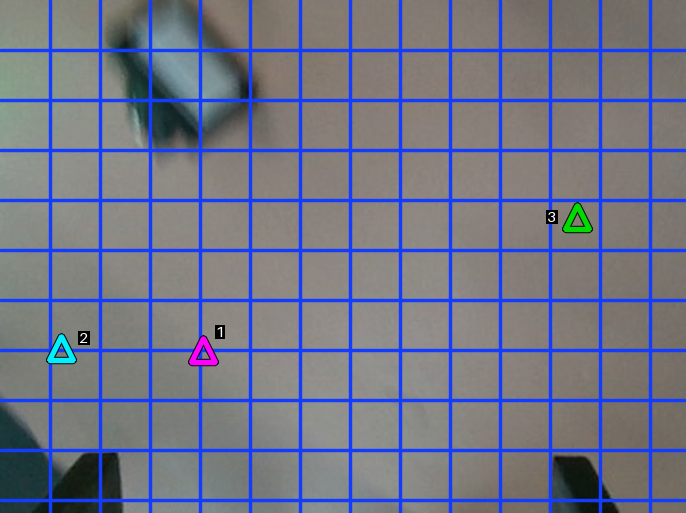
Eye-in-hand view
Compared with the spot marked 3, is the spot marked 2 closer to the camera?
no
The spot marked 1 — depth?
426 millimeters.
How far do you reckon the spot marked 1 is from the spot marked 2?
Approximately 169 millimeters.
